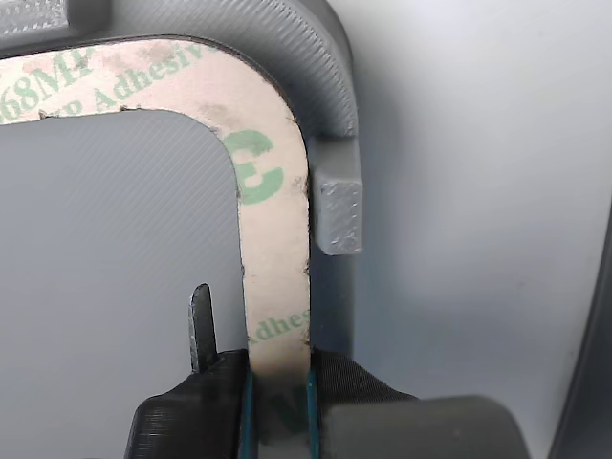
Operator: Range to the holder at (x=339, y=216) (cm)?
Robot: Maybe 9.9 cm.
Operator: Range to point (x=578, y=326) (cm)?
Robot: Maybe 19.5 cm.
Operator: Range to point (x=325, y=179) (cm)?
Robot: Maybe 9.7 cm.
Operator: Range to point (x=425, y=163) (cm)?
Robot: Maybe 17.0 cm.
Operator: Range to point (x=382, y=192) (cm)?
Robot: Maybe 17.4 cm.
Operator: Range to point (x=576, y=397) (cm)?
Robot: Maybe 20.3 cm.
